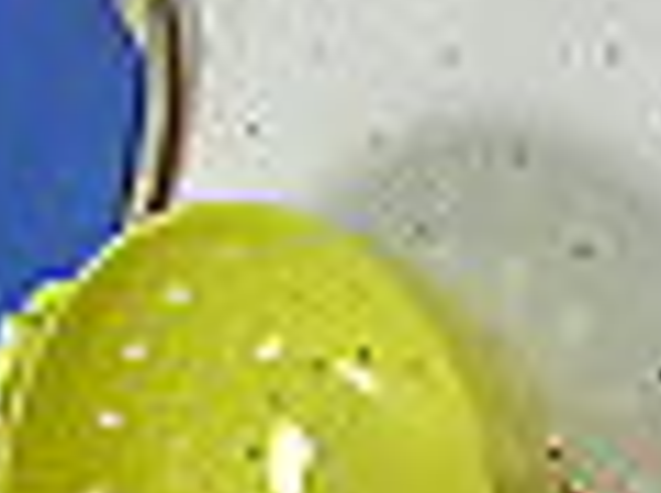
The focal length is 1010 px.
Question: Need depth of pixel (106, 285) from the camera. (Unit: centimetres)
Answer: The camera is 19.9 cm from pixel (106, 285).

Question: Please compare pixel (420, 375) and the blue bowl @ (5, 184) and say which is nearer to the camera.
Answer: Should be pixel (420, 375).

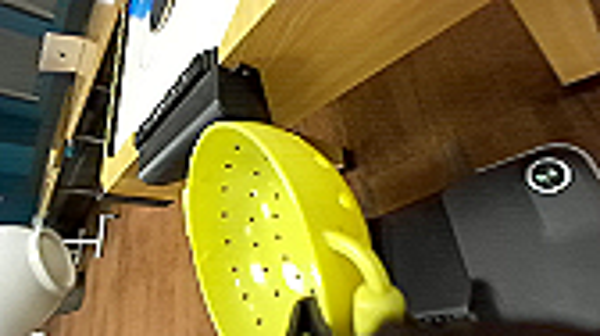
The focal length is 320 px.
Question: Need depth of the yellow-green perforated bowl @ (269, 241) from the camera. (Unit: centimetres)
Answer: The camera is 21.9 cm from the yellow-green perforated bowl @ (269, 241).

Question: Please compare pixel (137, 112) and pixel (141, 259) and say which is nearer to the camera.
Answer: Should be pixel (137, 112).

